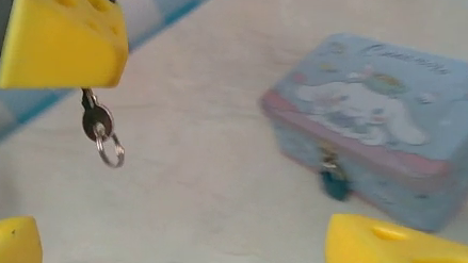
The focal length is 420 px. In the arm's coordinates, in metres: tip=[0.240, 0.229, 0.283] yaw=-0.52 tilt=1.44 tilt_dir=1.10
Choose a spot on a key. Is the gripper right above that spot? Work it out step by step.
Key: at (93, 119)
Spot straight below the gripper: below the picture
Gap right in the picture ≈ -0.035 m
Gap up in the picture ≈ 0.059 m
Picture right, in the arm's axes = (cos(yaw), sin(yaw)) = (cos(-0.52), sin(-0.52)) = (0.868, -0.497)
Picture up, in the arm's axes = (-sin(yaw), cos(yaw)) = (0.497, 0.868)
Move = gap right * picture right + gap up * picture up = -0.035 * (0.868, -0.497) + 0.059 * (0.497, 0.868) = (-0.001, 0.069) m
Goal = tip + move = (0.240, 0.229) + (-0.001, 0.069) = (0.239, 0.298) m
Length of the move = sqrt((-0.001)^2 + 0.069^2) = 0.069 m
Lined up (within 0.02 m)? 0.069 >= 0.02, so no
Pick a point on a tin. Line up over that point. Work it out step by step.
Tin: at (393, 103)
Spot straight below the gripper: below the picture
Gap right in the picture ≈ 0.118 m
Gap up in the picture ≈ 0.223 m
Picture right, in the arm's axes = (cos(yaw), sin(yaw)) = (cos(-0.52), sin(-0.52)) = (0.868, -0.497)
Picture up, in the arm's axes = (-sin(yaw), cos(yaw)) = (0.497, 0.868)
Move = gap right * picture right + gap up * picture up = 0.118 * (0.868, -0.497) + 0.223 * (0.497, 0.868) = (0.213, 0.135) m
Goal = tip + move = (0.240, 0.229) + (0.213, 0.135) = (0.453, 0.364) m
Length of the move = sqrt(0.213^2 + 0.135^2) = 0.252 m
Lined up before the move (within 0.02 m)? 0.252 >= 0.02, so no
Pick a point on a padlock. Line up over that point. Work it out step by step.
Padlock: at (332, 181)
Spot straight below the gripper: below the picture
Gap right in the picture ≈ 0.051 m
Gap up in the picture ≈ 0.202 m
Picture right, in the arm's axes = (cos(yaw), sin(yaw)) = (cos(-0.52), sin(-0.52)) = (0.868, -0.497)
Picture up, in the arm's axes = (-sin(yaw), cos(yaw)) = (0.497, 0.868)
Move = gap right * picture right + gap up * picture up = 0.051 * (0.868, -0.497) + 0.202 * (0.497, 0.868) = (0.145, 0.150) m
Goal = tip + move = (0.240, 0.229) + (0.145, 0.150) = (0.385, 0.379) m
Length of the move = sqrt(0.145^2 + 0.150^2) = 0.209 m
Lined up before the move (within 0.02 m)? 0.209 >= 0.02, so no
